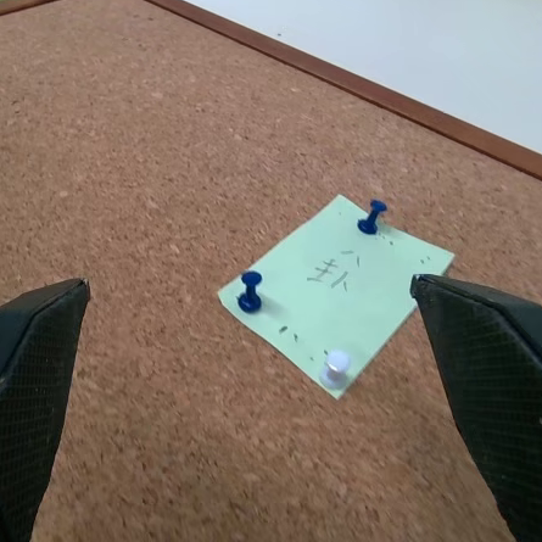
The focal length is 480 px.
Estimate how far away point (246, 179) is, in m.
0.20
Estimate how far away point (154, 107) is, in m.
0.24
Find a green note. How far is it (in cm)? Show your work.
Location: (337, 278)
Edge pixels: (285, 238), (398, 330)
Size in pixels = √((398 − 285)² + (330 − 238)²) = 146 px
True size ≈ 5.1 cm
Distance = focal length × true size / size in pixels = 480 × 5.1 / 146 = 16.8 cm
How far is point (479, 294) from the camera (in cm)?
8.3
